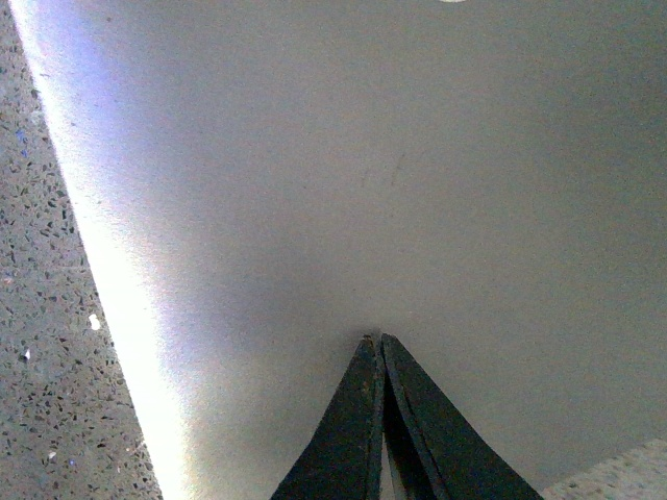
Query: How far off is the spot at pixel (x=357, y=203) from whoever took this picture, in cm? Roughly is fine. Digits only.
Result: 11
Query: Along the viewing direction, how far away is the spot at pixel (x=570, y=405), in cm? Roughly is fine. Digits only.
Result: 11
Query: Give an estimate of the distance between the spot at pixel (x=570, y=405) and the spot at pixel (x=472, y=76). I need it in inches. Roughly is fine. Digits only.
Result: 4
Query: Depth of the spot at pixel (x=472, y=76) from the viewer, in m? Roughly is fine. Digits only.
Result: 0.11
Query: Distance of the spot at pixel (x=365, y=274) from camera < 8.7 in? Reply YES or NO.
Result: YES
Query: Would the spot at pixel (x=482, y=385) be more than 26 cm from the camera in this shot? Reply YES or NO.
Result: NO
